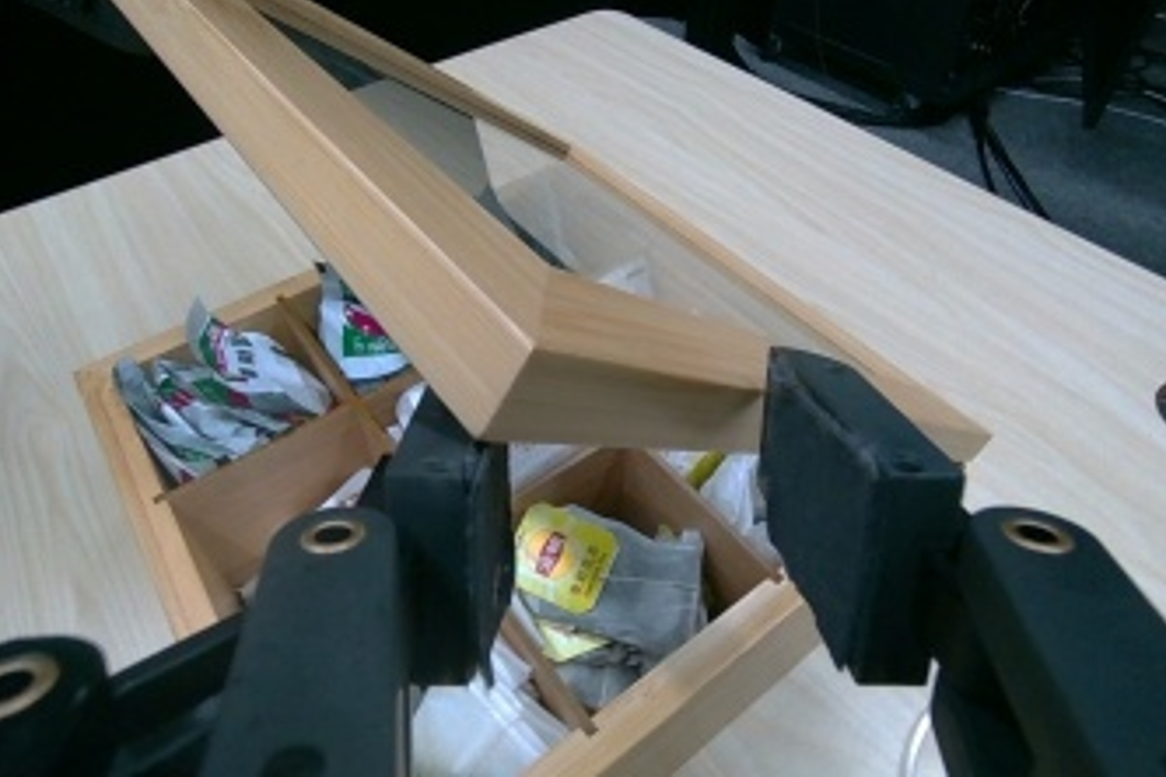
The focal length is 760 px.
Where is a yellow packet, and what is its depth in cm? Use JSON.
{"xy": [561, 544], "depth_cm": 24.4}
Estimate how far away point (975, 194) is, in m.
0.483
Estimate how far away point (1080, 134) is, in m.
1.667
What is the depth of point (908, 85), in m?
1.653
